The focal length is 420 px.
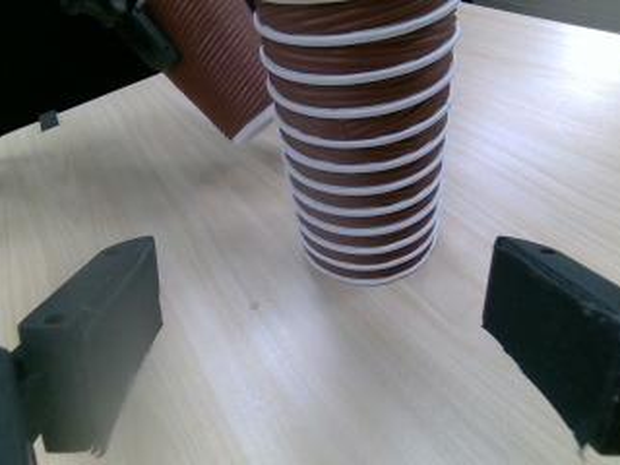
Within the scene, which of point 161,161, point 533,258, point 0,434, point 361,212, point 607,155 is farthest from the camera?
point 161,161

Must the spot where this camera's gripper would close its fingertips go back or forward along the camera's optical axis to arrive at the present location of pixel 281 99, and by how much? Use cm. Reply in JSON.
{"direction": "forward", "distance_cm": 7.6}

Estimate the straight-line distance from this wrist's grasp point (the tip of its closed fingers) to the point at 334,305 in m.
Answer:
0.14

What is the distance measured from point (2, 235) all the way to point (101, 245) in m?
0.10

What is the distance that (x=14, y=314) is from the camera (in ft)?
0.88

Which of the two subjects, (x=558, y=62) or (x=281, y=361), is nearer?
(x=281, y=361)

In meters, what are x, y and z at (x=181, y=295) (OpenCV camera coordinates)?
(-0.082, 0.040, 0.262)

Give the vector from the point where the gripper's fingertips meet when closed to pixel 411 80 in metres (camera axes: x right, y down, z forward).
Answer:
(0.038, -0.069, 0.057)

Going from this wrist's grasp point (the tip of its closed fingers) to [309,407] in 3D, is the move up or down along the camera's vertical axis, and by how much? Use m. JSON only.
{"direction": "down", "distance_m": 0.076}

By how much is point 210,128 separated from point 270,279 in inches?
8.29

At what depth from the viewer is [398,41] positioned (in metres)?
0.16

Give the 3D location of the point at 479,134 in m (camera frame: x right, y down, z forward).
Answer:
(0.134, -0.078, 0.342)

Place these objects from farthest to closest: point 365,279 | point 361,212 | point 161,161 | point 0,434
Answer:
point 161,161 → point 365,279 → point 361,212 → point 0,434

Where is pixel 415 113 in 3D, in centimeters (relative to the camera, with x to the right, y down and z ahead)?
(4.4, -5.0, 18.1)

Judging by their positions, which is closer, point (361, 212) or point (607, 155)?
point (361, 212)

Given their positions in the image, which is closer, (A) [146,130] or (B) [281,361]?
(B) [281,361]

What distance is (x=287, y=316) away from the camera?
241 mm

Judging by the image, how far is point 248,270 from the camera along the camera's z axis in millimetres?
270

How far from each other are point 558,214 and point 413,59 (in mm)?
168

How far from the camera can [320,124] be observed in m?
0.18

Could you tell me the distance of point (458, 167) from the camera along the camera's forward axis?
316 mm

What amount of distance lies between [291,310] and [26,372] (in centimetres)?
18.6

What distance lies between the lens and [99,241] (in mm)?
310

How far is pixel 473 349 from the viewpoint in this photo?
0.21 metres

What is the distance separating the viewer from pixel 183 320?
0.811 feet

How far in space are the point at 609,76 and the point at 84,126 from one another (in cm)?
51.6

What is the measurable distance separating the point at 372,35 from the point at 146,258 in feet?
0.38
